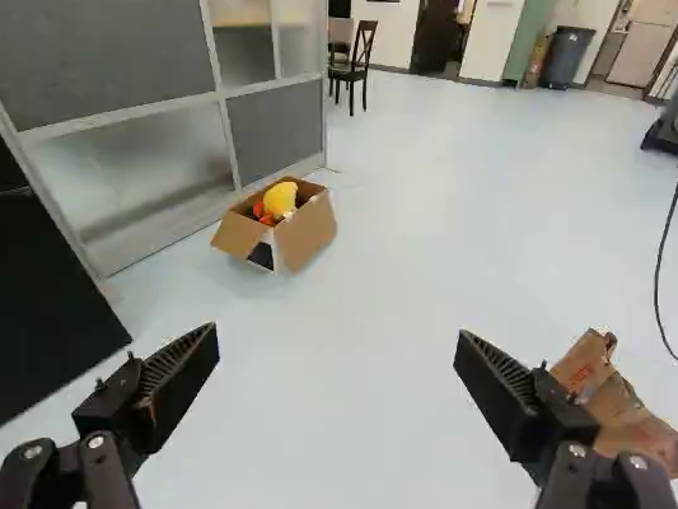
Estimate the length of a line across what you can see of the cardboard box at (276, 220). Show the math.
True size ≈ 49.1 cm
Edges: (239, 203), (326, 244)
Apparent size = √((326 − 239)² + (244 − 203)²) = 96 px
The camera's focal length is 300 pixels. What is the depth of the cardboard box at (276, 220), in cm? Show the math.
Distance = focal length × true size / apparent size = 300 × 49.1 / 96 = 153.4 cm
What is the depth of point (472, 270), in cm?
155.9
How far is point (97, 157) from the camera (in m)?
1.221
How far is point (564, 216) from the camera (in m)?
1.976
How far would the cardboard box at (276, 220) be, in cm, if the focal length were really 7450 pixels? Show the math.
Distance = focal length × true size / apparent size = 7450 × 49.1 / 96 = 3810.4 cm
